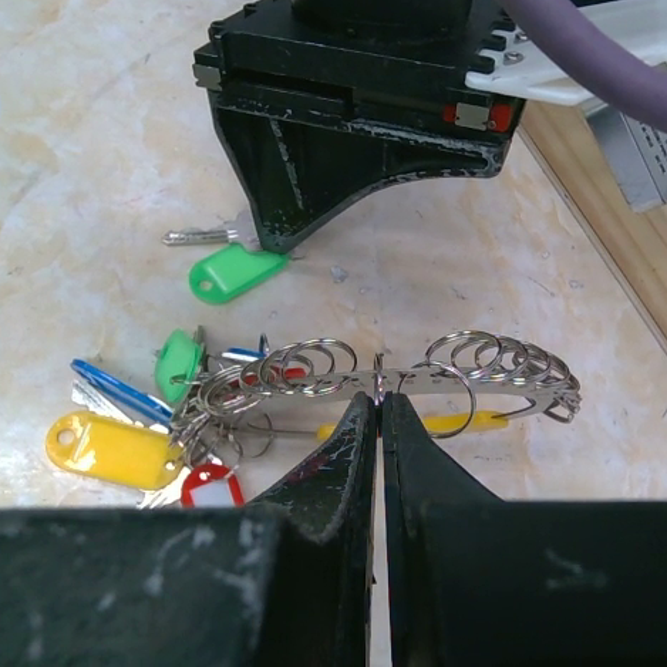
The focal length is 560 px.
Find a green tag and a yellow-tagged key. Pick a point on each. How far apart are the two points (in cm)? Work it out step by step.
Green tag: pixel (233, 269), depth ≈ 24.4 cm
Yellow-tagged key: pixel (91, 445), depth ≈ 20.5 cm
Gap across the image ≈ 8.1 cm
Depth gap = 24.4 − 20.5 = 3.9 cm
Total distance = √(gap across the image² + depth gap²) = √(8.1² + 3.9²) = 9.0 cm
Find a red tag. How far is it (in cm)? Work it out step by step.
Location: (208, 488)
Edge pixels: (182, 485), (239, 485)
Span in pixels = 239 − 182 = 57 px
True span ≈ 2.1 cm
Depth = focal length × true span ÷ span in pixels = 560 × 2.1 ÷ 57 = 20.6 cm
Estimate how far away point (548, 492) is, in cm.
27.7
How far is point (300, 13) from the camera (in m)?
0.161
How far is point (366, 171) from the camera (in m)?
0.195
